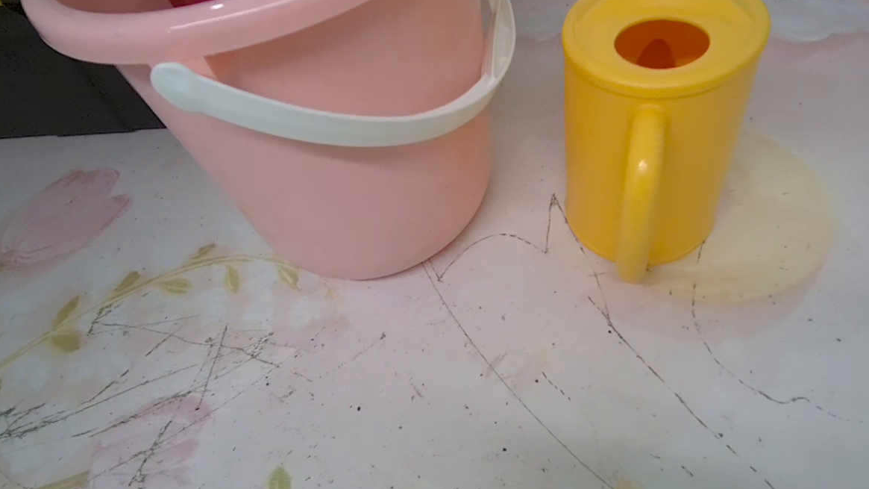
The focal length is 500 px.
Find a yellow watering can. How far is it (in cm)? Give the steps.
Position in the image: (664, 35)
Edge pixels: (565, 59), (745, 111)
Apparent size = √((745 - 565)² + (111 - 59)²) = 187 px
Real size ≈ 8.9 cm
Depth = focal length · real size / apparent size = 500 · 8.9 / 187 = 23.8 cm
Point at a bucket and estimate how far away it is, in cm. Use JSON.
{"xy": [321, 85], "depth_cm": 20.1}
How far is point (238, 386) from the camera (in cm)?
30.5
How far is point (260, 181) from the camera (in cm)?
24.7
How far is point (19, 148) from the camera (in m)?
0.498
